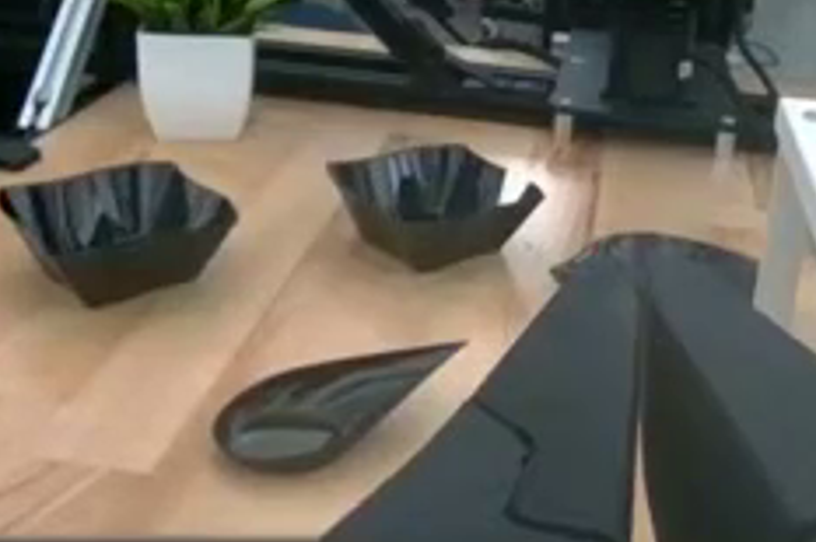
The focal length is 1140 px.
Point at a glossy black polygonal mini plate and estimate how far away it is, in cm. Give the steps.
Position in the image: (127, 225)
Opposite edges: (34, 250), (237, 212)
Span in the image = sqrt((237 - 34)^2 + (250 - 212)^2) = 207 px
Physical span: about 8.5 cm
Distance = focal length * physical span / span in the image = 1140 * 8.5 / 207 = 46.8 cm
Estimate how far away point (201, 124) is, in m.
0.679
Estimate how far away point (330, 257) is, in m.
0.548
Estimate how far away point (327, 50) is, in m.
0.813
